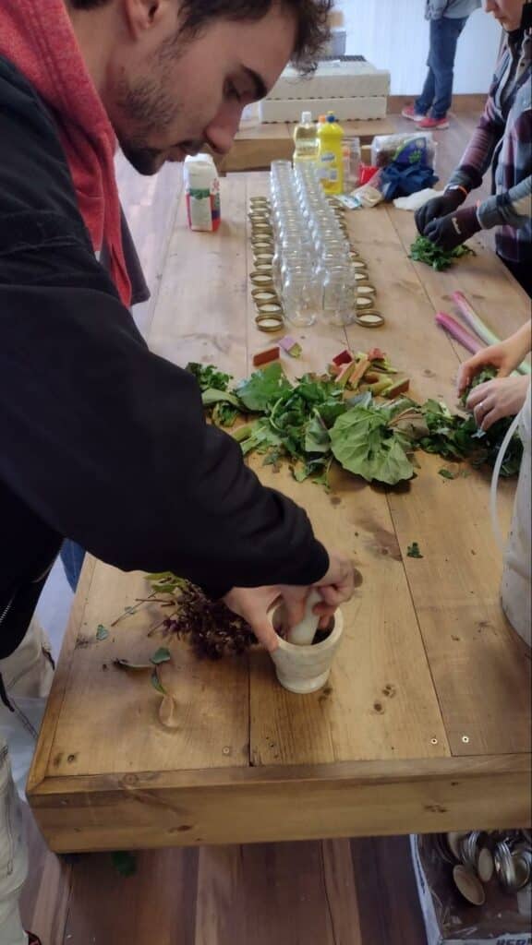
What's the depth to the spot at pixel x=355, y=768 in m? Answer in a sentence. The spot at pixel x=355, y=768 lies at roughly 1.54 meters from the camera.
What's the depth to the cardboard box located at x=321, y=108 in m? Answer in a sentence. The cardboard box located at x=321, y=108 lies at roughly 3.77 meters from the camera.
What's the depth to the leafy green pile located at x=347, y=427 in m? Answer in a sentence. The leafy green pile located at x=347, y=427 lies at roughly 1.98 meters from the camera.
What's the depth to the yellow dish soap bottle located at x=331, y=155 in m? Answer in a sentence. The yellow dish soap bottle located at x=331, y=155 lies at roughly 3.05 meters from the camera.
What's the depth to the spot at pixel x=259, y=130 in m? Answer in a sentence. The spot at pixel x=259, y=130 lies at roughly 3.75 meters from the camera.
